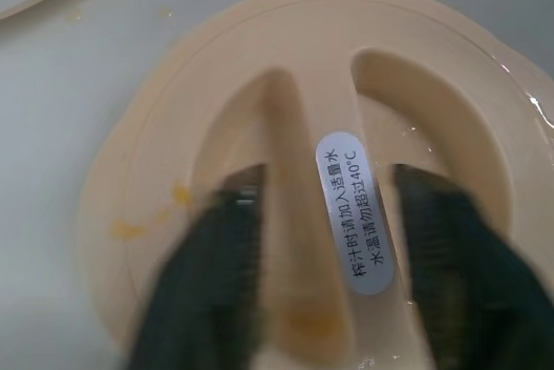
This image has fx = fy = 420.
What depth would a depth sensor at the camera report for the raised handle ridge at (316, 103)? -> approx. 4.2 inches
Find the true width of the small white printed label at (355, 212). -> approx. 0.5 inches
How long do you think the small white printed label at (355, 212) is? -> approx. 1.5 inches
